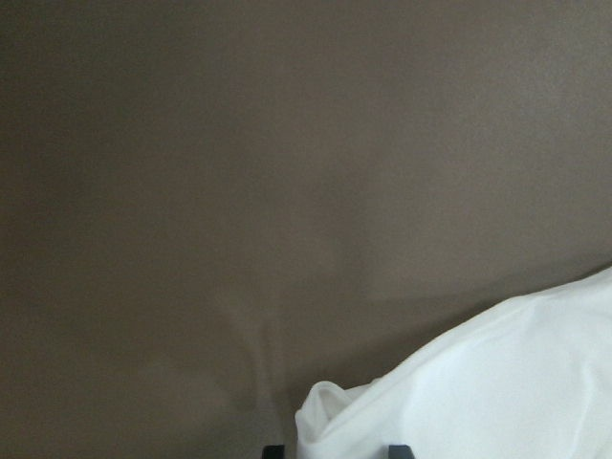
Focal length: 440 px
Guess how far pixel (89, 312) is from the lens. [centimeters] about 16.6 cm
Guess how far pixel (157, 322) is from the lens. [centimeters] about 17.0 cm
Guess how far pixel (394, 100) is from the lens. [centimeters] about 18.4 cm
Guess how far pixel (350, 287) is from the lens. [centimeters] about 18.4 cm
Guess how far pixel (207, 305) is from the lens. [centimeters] about 17.3 cm
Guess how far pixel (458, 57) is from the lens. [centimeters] about 18.8 cm
